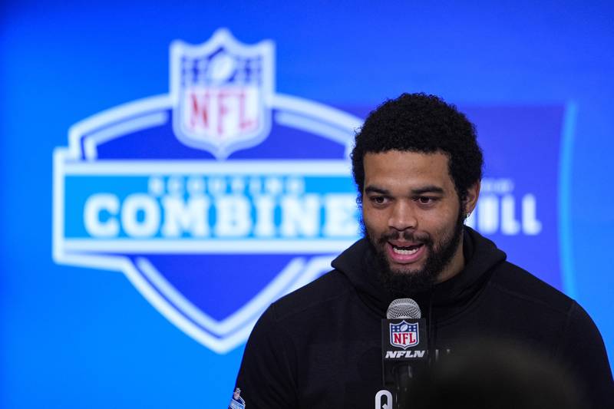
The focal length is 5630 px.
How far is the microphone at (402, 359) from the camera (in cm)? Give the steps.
Edge pixels: (399, 298), (399, 408)
Actual size parallel to the image plane: about 15.0 cm
Apparent size = 408 - 298 = 110 px
Depth = focal length * actual size / apparent size = 5630 * 15.0 / 110 = 767.7 cm
